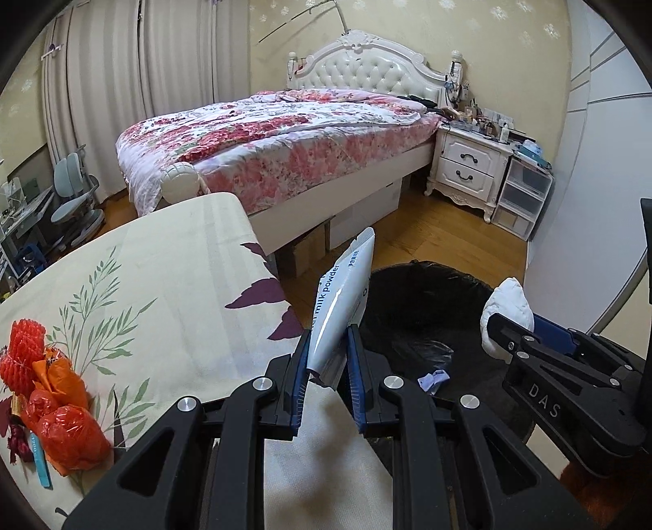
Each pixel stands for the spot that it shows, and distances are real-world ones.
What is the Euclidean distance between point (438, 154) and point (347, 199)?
Roughly 942 mm in a straight line.
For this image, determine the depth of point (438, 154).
Point (438, 154) sits about 1451 mm away.
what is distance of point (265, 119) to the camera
Point (265, 119) sits about 753 mm away.
